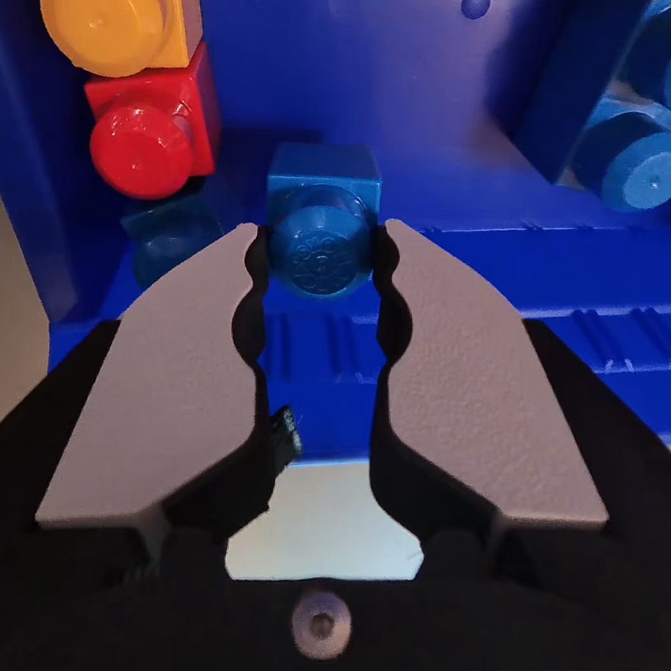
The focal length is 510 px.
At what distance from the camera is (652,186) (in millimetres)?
149

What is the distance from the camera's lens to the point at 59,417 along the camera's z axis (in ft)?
0.250

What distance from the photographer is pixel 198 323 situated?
93 mm

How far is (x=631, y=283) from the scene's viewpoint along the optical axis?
20.8cm

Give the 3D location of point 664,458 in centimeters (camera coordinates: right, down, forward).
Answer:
(4.4, 1.6, 7.4)

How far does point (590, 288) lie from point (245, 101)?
15.1 centimetres

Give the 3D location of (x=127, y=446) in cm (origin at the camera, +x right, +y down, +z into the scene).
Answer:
(-2.9, 1.4, 7.3)

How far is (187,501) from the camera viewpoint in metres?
0.068

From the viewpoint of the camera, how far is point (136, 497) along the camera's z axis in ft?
0.221

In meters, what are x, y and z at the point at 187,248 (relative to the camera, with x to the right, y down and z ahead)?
(-0.046, -0.028, 0.154)

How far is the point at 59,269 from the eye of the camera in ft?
0.532

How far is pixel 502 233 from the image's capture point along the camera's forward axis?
0.224 metres

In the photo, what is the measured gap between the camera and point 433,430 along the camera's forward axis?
0.076m
